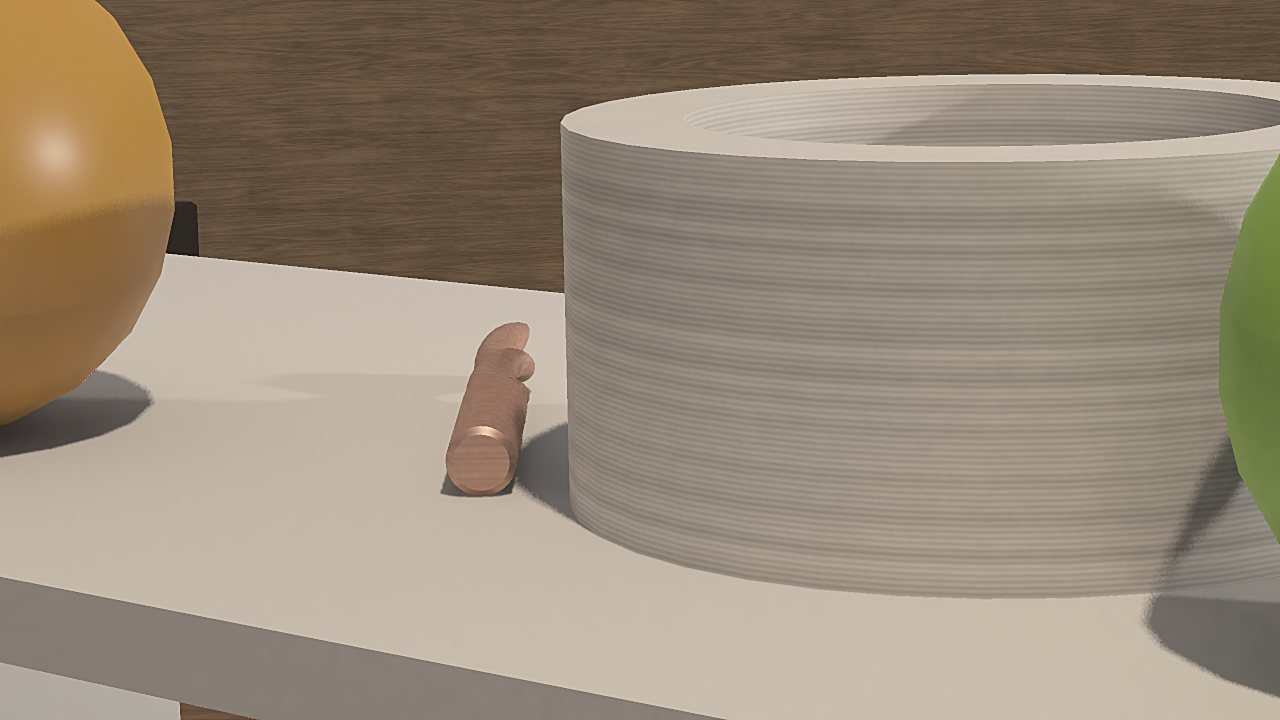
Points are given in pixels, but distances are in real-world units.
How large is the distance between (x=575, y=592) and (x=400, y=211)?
11.900 feet

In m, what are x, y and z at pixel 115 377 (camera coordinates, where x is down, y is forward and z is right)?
(0.003, 0.481, -0.082)

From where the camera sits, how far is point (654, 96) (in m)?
0.411

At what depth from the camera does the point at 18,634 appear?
356mm

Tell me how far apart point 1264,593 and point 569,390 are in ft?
0.300

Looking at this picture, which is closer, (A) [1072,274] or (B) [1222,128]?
(A) [1072,274]

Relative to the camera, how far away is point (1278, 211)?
295 millimetres

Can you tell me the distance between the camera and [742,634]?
0.326m

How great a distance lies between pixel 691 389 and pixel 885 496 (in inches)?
1.05

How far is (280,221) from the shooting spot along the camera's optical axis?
3938 millimetres

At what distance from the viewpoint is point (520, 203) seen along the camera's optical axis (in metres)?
3.968

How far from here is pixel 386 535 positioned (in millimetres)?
373

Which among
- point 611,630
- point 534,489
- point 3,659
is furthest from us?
point 534,489

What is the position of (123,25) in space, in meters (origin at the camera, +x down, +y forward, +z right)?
(-0.420, 3.873, -0.648)

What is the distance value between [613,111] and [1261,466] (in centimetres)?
12.1

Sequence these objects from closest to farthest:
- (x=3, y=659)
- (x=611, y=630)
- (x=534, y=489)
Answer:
(x=611, y=630) < (x=3, y=659) < (x=534, y=489)

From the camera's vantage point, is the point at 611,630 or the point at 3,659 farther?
the point at 3,659

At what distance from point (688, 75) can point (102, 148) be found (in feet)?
11.703

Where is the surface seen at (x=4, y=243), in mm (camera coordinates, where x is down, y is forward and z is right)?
(-15, 404, -83)

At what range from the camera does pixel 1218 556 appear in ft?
1.118

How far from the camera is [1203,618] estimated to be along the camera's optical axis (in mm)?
328

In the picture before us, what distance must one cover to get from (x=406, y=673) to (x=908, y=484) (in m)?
0.059

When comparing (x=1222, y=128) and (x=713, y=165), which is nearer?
(x=713, y=165)
